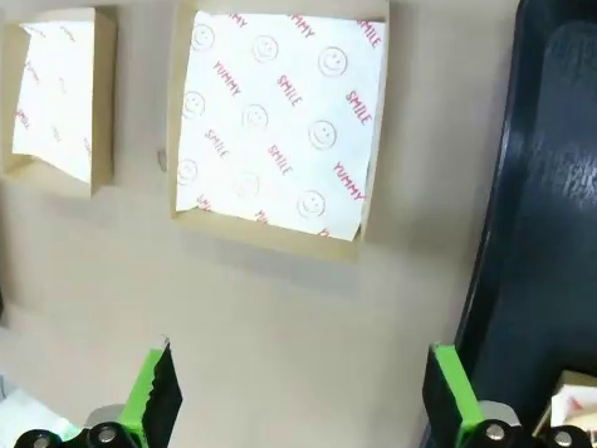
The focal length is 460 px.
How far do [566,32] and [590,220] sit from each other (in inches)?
4.04

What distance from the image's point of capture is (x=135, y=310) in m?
0.37

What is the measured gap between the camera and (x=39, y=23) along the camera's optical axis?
32.3 centimetres

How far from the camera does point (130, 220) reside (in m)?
0.34

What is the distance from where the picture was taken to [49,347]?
1.482 feet

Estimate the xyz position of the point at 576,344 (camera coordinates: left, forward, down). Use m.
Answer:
(-0.167, 0.233, 0.071)

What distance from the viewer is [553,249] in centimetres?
22.8

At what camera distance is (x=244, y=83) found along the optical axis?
10.87 inches

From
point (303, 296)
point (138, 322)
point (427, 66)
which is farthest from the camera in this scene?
point (138, 322)

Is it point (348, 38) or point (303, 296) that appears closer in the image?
point (348, 38)

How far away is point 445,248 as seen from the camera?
0.26 meters

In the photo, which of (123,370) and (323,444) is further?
(123,370)

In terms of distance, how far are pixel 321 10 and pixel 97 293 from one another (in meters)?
0.31

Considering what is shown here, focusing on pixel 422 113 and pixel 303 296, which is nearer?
pixel 422 113

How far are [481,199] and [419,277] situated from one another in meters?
0.06

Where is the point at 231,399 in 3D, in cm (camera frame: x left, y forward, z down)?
(5.5, 35.3, 14.4)

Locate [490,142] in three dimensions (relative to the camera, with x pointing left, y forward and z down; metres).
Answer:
(-0.105, 0.232, -0.045)

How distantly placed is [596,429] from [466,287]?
0.12 meters

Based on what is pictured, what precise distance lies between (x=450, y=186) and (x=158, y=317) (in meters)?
0.25

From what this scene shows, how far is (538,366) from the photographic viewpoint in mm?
246

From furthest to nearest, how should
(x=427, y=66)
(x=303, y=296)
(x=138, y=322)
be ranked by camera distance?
(x=138, y=322) → (x=303, y=296) → (x=427, y=66)

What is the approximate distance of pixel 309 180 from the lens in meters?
0.28

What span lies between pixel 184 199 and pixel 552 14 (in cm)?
24.7
